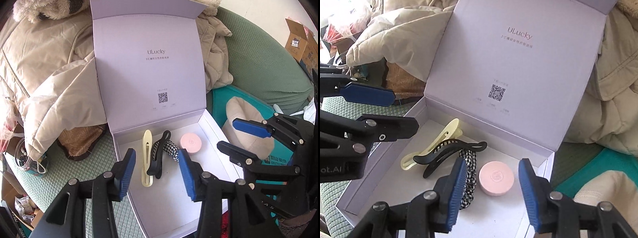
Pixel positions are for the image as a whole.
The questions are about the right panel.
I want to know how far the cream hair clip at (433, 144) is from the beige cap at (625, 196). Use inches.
13.4
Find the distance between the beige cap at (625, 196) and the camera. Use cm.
21.2
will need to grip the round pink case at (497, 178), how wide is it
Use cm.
5.1
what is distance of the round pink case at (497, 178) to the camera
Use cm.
23.3
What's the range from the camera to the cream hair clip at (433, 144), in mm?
251
